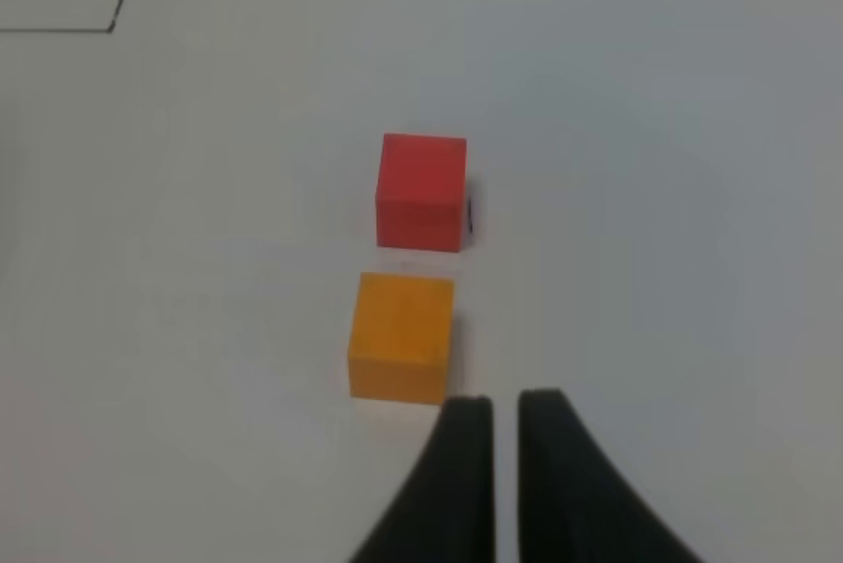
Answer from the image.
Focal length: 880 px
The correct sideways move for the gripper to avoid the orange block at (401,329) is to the right.
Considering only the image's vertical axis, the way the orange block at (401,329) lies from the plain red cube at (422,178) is down.
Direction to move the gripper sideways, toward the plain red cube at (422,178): left.
